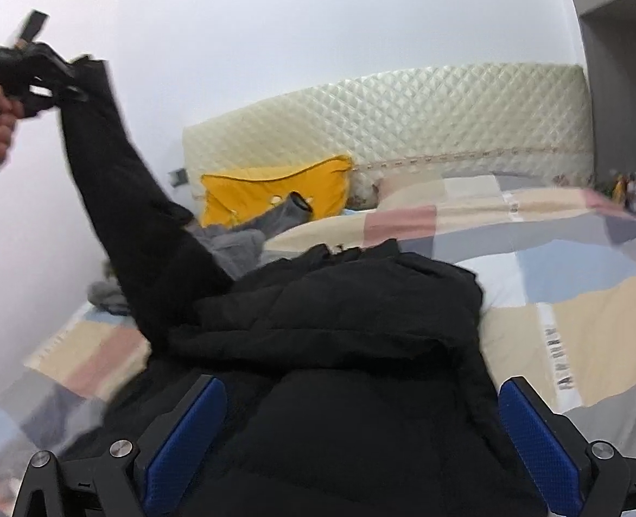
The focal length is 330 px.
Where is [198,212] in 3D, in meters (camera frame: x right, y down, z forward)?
(-0.563, -0.221, 1.491)

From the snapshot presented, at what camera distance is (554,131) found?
924 mm

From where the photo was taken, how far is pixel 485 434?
0.247m

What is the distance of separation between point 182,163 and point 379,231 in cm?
120.1

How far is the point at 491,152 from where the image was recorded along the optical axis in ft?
3.391

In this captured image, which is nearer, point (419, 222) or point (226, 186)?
point (419, 222)

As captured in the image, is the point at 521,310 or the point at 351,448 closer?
the point at 351,448

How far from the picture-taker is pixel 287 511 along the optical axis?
0.634 feet

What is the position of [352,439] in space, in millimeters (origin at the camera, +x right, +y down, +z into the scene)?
(27, 157, 260)

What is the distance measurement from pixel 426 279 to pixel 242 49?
136.0 cm

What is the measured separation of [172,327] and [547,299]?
1.982 ft

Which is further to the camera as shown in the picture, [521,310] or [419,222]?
[419,222]

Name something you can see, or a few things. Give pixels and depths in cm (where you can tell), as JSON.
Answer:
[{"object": "yellow pillow", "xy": [274, 189], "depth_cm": 120.7}, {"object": "sleeve", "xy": [127, 213]}, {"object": "checked bedspread", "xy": [605, 311], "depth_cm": 36.3}, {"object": "black padded jacket", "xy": [339, 354], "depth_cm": 34.2}, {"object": "quilted headboard", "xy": [415, 121], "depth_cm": 109.3}]

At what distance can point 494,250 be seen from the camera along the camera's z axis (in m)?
0.606

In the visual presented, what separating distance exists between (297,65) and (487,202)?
93.2 cm

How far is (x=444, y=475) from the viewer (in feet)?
0.723

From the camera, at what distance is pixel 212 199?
4.249 feet

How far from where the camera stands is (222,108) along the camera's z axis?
137.6 cm
